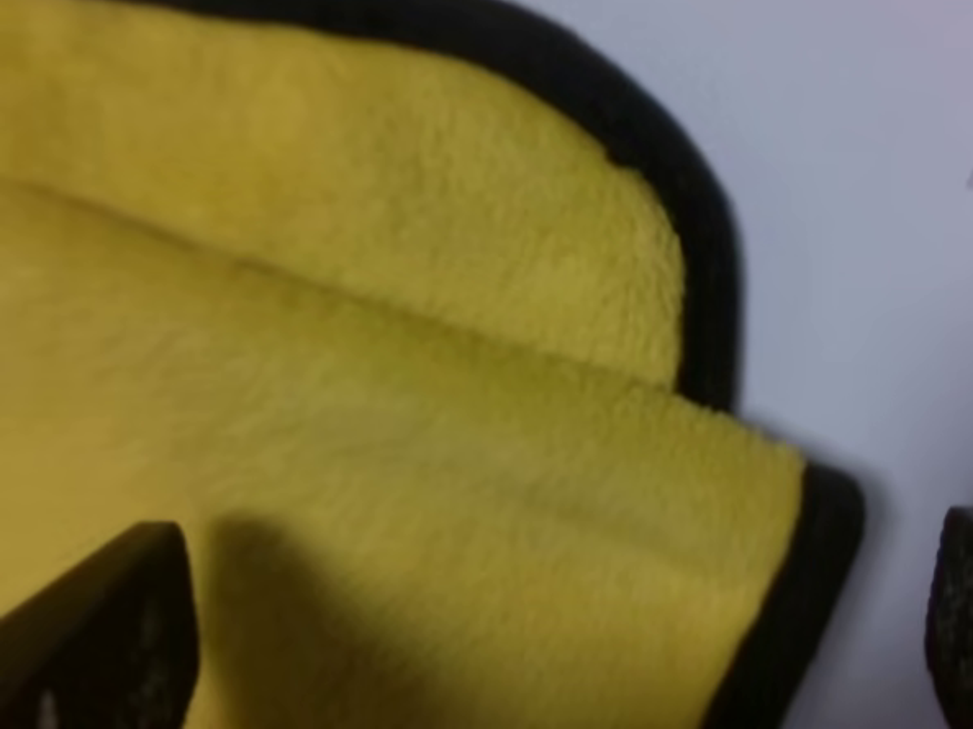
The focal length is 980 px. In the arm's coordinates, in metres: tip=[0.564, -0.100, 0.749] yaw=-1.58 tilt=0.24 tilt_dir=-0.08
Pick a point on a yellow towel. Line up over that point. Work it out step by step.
Yellow towel: at (344, 312)
Where the gripper would land: (554, 560)
Error right in the image ≈ -0.027 m
Error up in the image ≈ 0.033 m
Image right, in the arm's axes = (cos(yaw), sin(yaw)) = (cos(-1.58), sin(-1.58)) = (-0.009, -1.000)
Image up, in the arm's axes = (-sin(yaw), cos(yaw)) = (1.000, -0.009)
Move = error right × image right + error up × image up = -0.027 × (-0.009, -1.000) + 0.033 × (1.000, -0.009) = (0.033, 0.027) m
Target = tip + move = (0.564, -0.100) + (0.033, 0.027) = (0.597, -0.073) m
Distance to move = √(0.033² + 0.027²) = 0.043 m
Lined up before moving (within 0.02 m)? 0.043 ≥ 0.02, so no
